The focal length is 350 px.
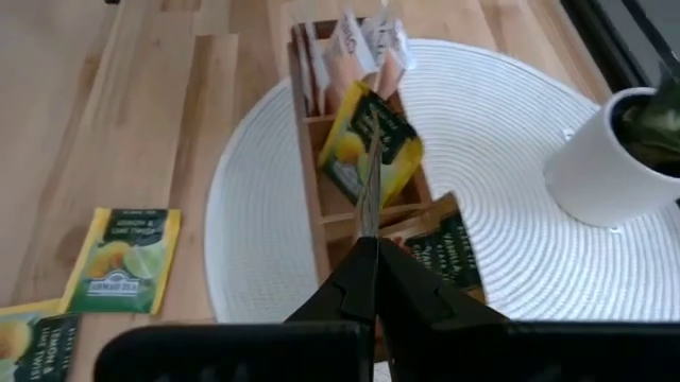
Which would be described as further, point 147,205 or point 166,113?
point 166,113

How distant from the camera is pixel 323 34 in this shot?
0.852ft

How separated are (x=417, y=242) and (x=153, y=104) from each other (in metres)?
0.268

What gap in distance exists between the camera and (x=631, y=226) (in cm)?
26.2

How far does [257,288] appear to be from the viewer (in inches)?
9.36

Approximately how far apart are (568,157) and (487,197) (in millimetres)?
65

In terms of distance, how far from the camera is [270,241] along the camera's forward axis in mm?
253

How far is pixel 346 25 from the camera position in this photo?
0.244 meters

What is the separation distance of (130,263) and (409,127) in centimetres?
21.2

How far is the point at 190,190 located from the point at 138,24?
0.721 ft

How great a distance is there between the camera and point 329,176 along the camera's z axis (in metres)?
0.266

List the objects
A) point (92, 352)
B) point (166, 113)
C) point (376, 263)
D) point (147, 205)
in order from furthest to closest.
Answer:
point (166, 113) → point (147, 205) → point (92, 352) → point (376, 263)

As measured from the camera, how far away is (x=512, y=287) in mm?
240

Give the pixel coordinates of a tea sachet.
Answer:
[367,142]

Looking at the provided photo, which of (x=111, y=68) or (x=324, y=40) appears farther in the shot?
(x=111, y=68)

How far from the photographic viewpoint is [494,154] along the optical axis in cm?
29.1

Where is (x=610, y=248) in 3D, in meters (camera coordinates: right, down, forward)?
(0.197, 0.042, 0.254)

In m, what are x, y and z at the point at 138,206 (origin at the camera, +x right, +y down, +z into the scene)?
(-0.161, 0.011, 0.266)
